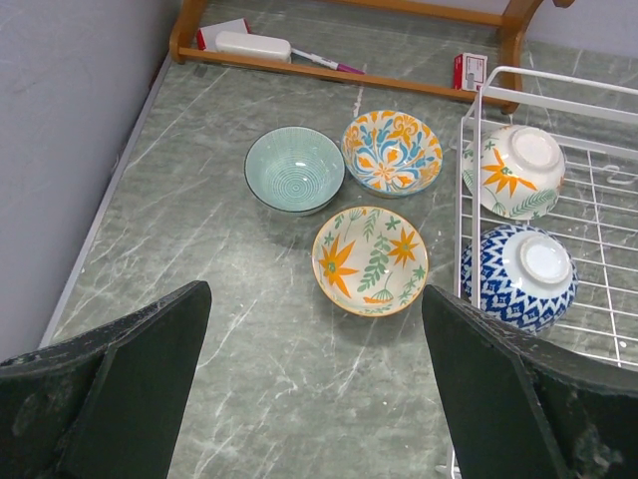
The blue-and-white bowl seen at (x=528, y=269) would end up on which side, right or left, if the picture were turned through 360°?
Answer:
right
Turning the camera which way, right or left, would fail to move the white bowl seen at (x=521, y=157) toward the centre of the frame?
Answer:
left
